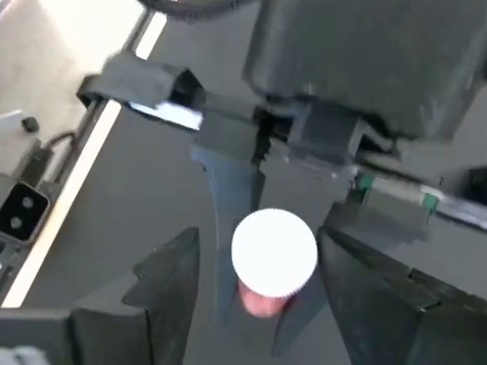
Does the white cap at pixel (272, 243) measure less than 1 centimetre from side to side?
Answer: No.
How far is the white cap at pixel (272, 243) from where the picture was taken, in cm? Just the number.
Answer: 10
